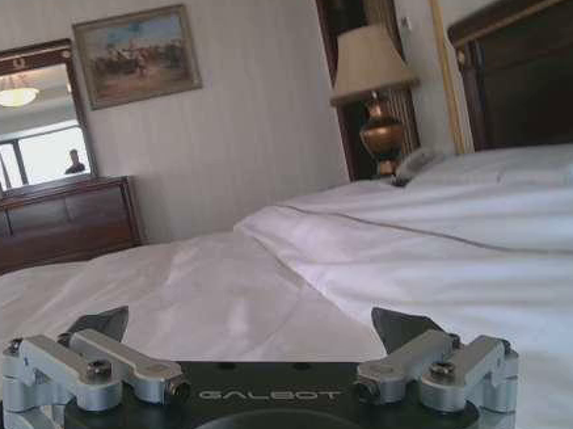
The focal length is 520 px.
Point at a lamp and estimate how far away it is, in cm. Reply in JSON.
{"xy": [371, 67], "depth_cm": 234.2}
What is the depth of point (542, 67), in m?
1.60
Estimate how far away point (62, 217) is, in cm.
311.9
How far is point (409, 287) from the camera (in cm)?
57.6
